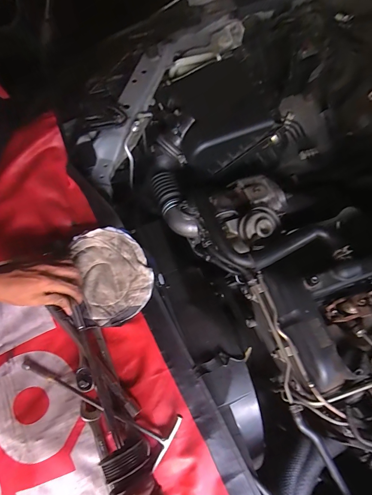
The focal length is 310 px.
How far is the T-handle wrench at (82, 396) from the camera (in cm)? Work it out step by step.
Edges: (27, 356), (160, 462)
Actual size across the line of sight: about 27.3 cm
Apparent size = sqrt((160 - 27)^2 + (462 - 356)^2) = 170 px
Depth = focal length * actual size / apparent size = 310 * 27.3 / 170 = 49.8 cm
